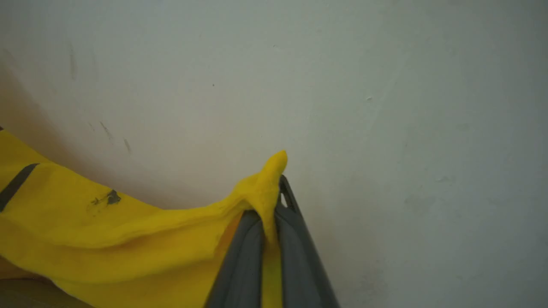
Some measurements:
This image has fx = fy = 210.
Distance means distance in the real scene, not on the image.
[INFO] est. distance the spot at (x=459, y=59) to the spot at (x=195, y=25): 157mm.
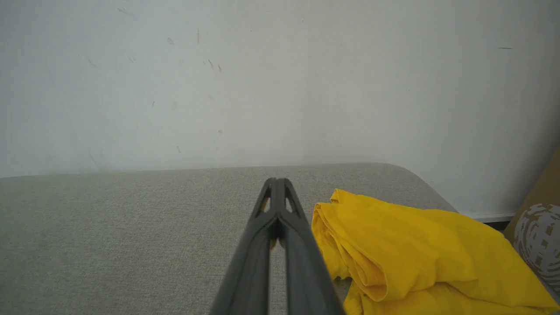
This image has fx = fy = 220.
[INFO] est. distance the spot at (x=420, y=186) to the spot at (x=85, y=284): 507mm.
